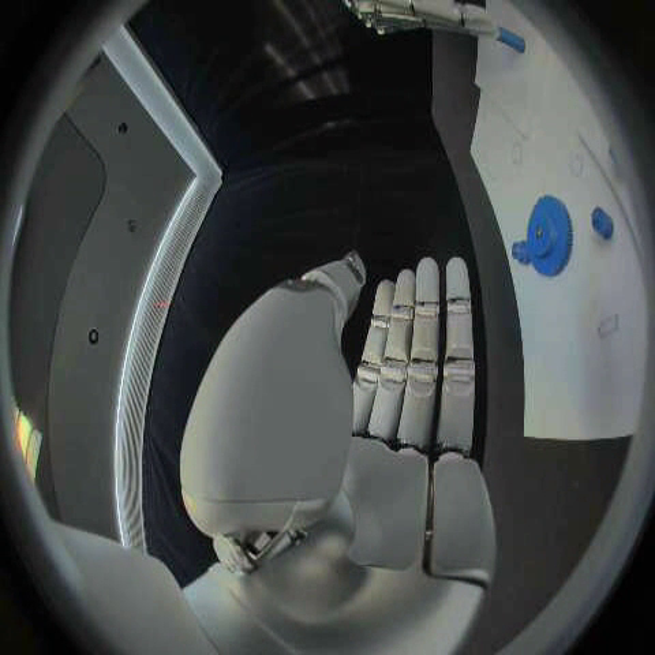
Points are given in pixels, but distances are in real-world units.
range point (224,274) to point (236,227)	30.7 centimeters.
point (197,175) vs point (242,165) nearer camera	Point (197,175).
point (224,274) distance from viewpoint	95.5 centimeters.
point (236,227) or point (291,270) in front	Point (291,270).
